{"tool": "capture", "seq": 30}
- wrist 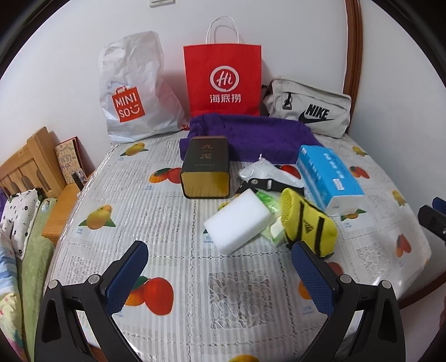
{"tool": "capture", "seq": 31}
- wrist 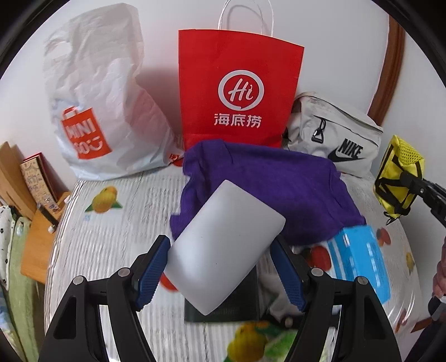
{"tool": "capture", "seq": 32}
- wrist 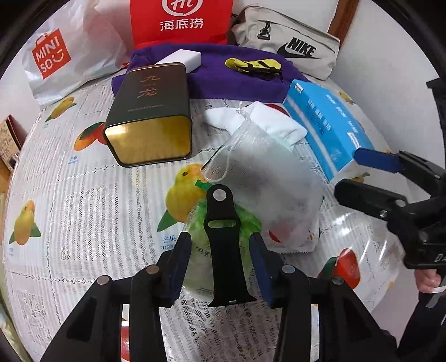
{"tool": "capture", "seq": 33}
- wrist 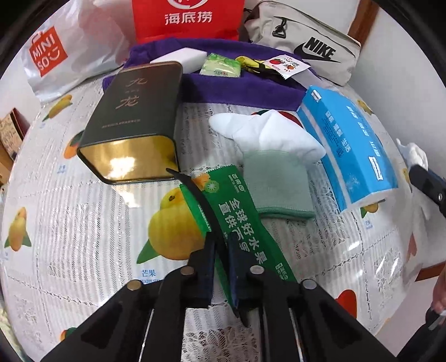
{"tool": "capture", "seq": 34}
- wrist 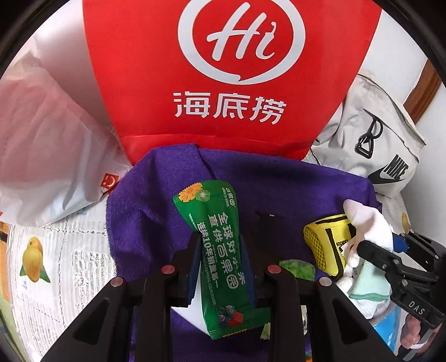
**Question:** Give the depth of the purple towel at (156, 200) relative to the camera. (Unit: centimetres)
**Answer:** 15.6 centimetres

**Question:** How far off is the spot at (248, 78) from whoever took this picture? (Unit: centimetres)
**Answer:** 10.6 centimetres

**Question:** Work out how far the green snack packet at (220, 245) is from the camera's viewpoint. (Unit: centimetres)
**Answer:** 11.8 centimetres

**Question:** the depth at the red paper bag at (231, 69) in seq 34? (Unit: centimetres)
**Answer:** 9.9 centimetres

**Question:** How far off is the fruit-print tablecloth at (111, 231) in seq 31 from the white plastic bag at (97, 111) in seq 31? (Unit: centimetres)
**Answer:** 19.3 centimetres

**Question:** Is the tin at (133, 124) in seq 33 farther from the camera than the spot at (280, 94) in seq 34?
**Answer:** Nope

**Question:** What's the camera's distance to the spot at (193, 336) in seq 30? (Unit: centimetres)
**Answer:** 14.7 centimetres

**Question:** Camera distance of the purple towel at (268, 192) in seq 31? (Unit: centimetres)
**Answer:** 32.1 centimetres

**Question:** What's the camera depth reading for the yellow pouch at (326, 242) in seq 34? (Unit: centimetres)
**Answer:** 15.4 centimetres

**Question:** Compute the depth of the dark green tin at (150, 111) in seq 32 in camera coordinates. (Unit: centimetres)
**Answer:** 12.0 centimetres

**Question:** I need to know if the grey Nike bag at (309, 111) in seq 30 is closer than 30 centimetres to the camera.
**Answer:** Nope

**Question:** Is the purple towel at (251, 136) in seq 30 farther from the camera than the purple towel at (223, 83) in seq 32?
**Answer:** Yep

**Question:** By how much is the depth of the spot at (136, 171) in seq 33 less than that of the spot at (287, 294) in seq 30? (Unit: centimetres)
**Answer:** 4.7 centimetres

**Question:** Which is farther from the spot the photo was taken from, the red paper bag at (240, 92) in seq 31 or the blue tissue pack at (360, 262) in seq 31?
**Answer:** The red paper bag

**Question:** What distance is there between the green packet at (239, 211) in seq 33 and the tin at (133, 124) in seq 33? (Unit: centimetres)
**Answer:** 10.3 centimetres

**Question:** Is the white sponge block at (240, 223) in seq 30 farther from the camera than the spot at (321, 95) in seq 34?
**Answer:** Yep

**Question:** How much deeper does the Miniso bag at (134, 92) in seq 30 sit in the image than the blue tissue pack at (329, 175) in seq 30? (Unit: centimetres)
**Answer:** 8.5 centimetres

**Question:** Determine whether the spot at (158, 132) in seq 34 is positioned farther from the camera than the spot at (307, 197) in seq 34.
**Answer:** Nope

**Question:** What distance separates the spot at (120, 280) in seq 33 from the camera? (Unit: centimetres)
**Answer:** 11.0 centimetres

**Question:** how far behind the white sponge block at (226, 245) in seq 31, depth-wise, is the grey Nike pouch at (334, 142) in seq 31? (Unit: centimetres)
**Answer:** 24.0 centimetres

